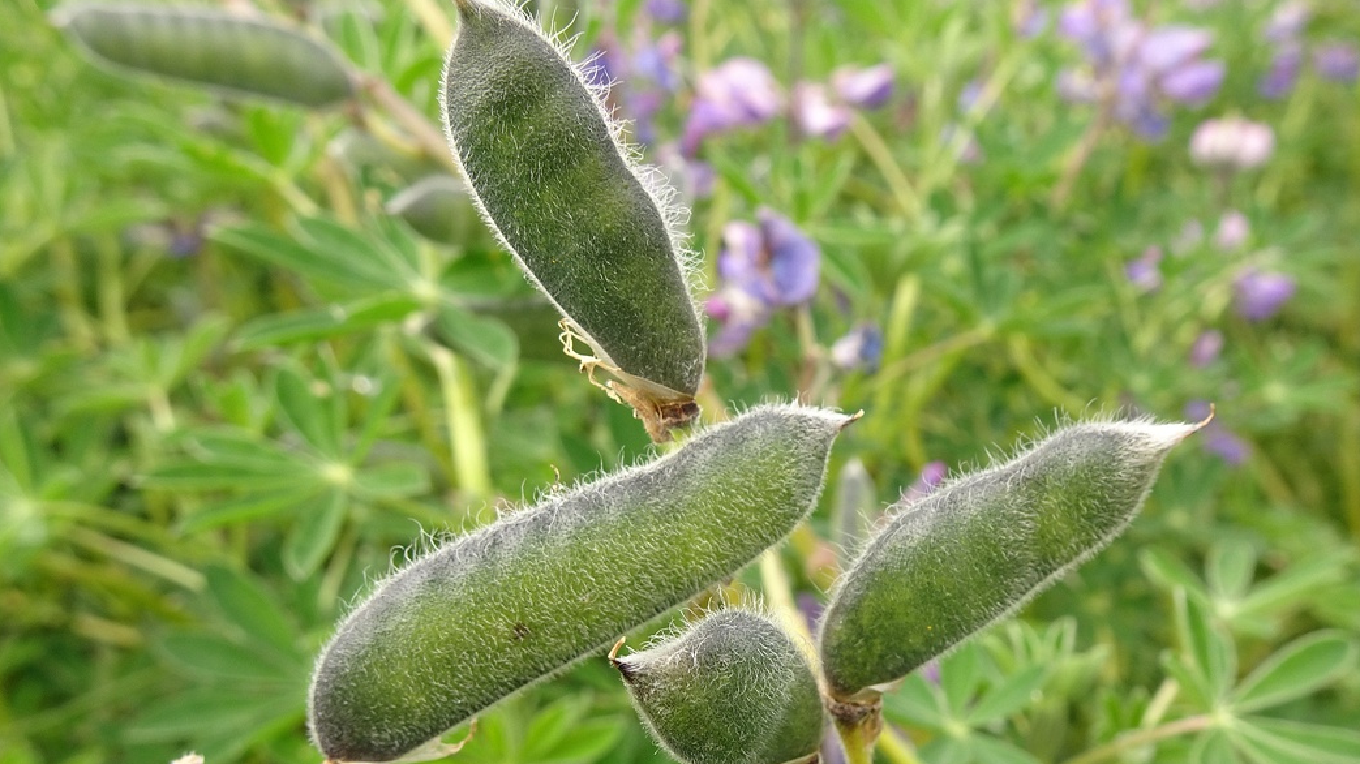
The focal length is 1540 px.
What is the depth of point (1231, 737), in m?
0.19
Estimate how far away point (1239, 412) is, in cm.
30.8
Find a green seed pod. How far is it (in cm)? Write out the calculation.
Pixel: (560, 582)
Edge pixels: (309, 722), (845, 421)
Apparent size = sqrt((845 - 309)**2 + (722 - 421)**2) = 615 px
True size ~ 4.4 cm
Depth = focal length * true size / apparent size = 1540 * 4.4 / 615 = 11.0 cm
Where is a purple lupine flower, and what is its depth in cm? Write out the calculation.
Pixel: (1136, 60)
Edge pixels: (1062, 13), (1206, 102)
Apparent size = sqrt((1206 - 1062)**2 + (102 - 13)**2) = 169 px
True size ~ 3.4 cm
Depth = focal length * true size / apparent size = 1540 * 3.4 / 169 = 31.0 cm
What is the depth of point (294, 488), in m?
0.22
